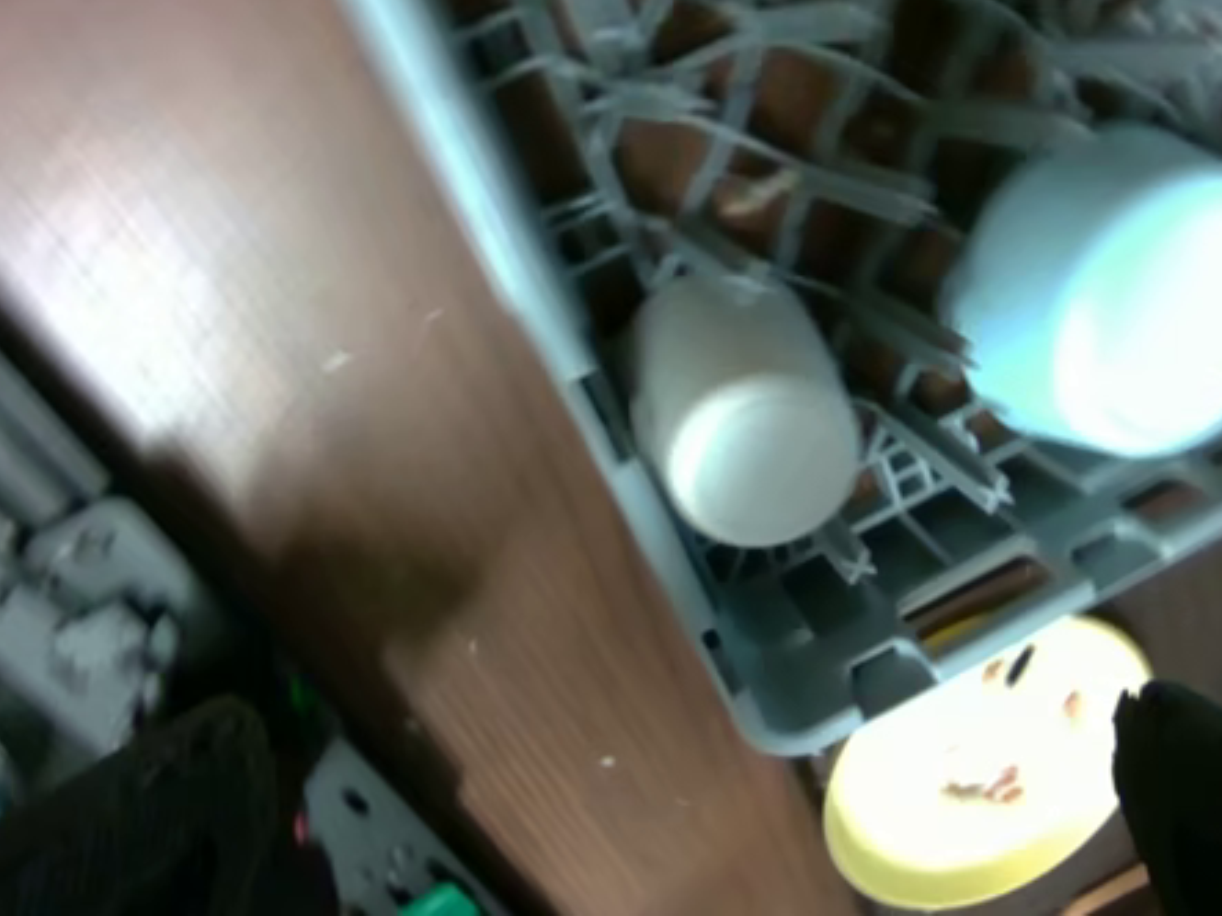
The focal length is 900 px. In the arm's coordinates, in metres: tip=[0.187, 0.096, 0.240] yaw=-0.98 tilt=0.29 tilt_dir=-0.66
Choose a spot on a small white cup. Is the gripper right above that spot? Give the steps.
Small white cup: pixel (743, 417)
Spot straight below the gripper: (486, 269)
Error right in the image ~ 0.063 m
Error up in the image ~ -0.025 m
Image right, in the arm's axes = (cos(yaw), sin(yaw)) = (cos(-0.98), sin(-0.98)) = (0.557, -0.830)
Image up, in the arm's axes = (-sin(yaw), cos(yaw)) = (0.830, 0.557)
Move = error right * image right + error up * image up = 0.063 * (0.557, -0.830) + (-0.025) * (0.830, 0.557) = (0.014, -0.066) m
New position = tip + move = (0.187, 0.096) + (0.014, -0.066) = (0.201, 0.030) m
Length of the move = sqrt(0.014**2 + (-0.066)**2) = 0.067 m
Lined up (within 0.02 m)? 0.067 >= 0.02, so no
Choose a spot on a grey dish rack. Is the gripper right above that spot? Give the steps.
Grey dish rack: pixel (1135, 15)
Spot straight below the gripper: (486, 269)
Error right in the image ~ 0.242 m
Error up in the image ~ 0.092 m
Image right, in the arm's axes = (cos(yaw), sin(yaw)) = (cos(-0.98), sin(-0.98)) = (0.557, -0.830)
Image up, in the arm's axes = (-sin(yaw), cos(yaw)) = (0.830, 0.557)
Move = error right * image right + error up * image up = 0.242 * (0.557, -0.830) + 0.092 * (0.830, 0.557) = (0.211, -0.150) m
New position = tip + move = (0.187, 0.096) + (0.211, -0.150) = (0.398, -0.054) m
Length of the move = sqrt(0.211**2 + (-0.150)**2) = 0.259 m
Lined up (within 0.02 m)? 0.259 >= 0.02, so no
